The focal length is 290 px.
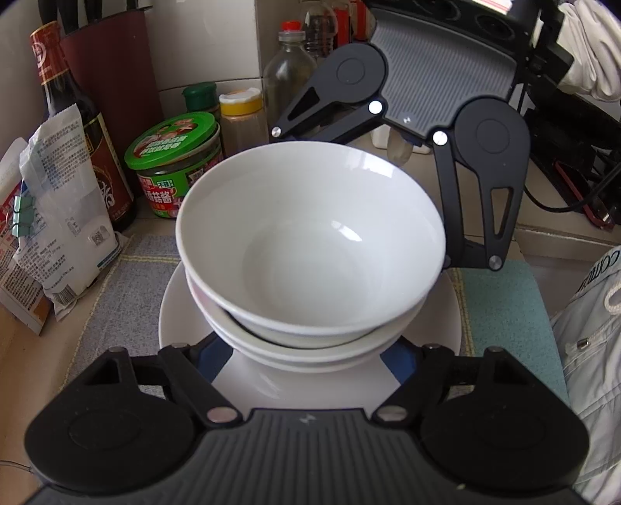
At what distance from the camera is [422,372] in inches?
3.15

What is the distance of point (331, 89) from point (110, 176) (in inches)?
8.91

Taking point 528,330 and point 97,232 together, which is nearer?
point 528,330

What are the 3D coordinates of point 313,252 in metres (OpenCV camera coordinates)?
(0.003, -0.004, 0.150)

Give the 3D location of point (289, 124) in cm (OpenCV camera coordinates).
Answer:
(-1.1, -8.4, 16.5)

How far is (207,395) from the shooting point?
6.7 centimetres

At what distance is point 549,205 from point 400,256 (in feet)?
1.21

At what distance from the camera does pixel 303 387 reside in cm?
15.9

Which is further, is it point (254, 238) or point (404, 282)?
point (254, 238)

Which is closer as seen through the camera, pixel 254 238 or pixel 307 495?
pixel 307 495

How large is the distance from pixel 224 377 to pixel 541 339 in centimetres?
25.4

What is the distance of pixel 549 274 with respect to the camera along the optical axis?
0.34 meters

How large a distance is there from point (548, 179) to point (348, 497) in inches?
21.74

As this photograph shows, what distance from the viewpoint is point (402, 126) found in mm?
131

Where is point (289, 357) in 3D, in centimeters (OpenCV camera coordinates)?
(-0.6, 3.0, 8.6)

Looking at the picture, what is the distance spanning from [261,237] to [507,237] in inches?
4.86

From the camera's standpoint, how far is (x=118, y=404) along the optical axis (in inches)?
2.15

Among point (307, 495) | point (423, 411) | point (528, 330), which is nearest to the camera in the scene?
point (307, 495)

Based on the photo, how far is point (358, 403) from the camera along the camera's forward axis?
148mm

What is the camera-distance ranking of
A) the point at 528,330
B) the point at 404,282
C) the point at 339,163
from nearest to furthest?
the point at 404,282 → the point at 339,163 → the point at 528,330

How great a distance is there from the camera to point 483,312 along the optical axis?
0.20 m

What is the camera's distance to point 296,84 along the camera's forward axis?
27.8cm

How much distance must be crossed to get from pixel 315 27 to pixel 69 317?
460 mm
